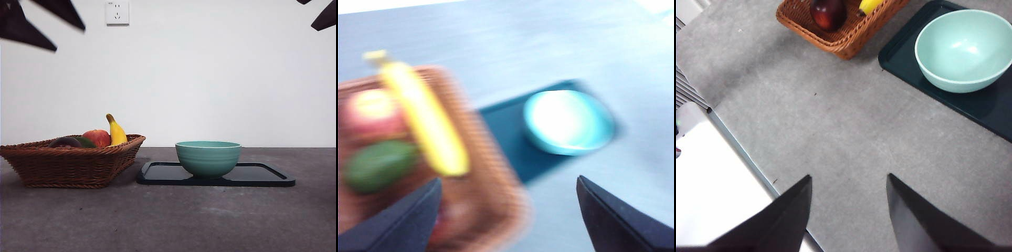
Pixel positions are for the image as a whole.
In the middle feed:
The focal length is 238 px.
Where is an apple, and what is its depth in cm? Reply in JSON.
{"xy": [372, 113], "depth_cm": 29.8}
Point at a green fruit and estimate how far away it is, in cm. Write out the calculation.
Location: (377, 166)
Opposite edges: (371, 144), (391, 185)
Size in pixels = √((391 - 371)² + (185 - 144)²) = 46 px
Physical size ≈ 5.4 cm
Depth = focal length · physical size / size in pixels = 238 · 5.4 / 46 = 27.9 cm
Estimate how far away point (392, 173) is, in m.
0.287
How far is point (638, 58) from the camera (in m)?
0.655
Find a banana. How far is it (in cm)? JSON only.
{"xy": [424, 120], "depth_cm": 33.2}
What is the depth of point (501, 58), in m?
0.537
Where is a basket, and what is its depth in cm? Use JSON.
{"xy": [491, 174], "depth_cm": 30.7}
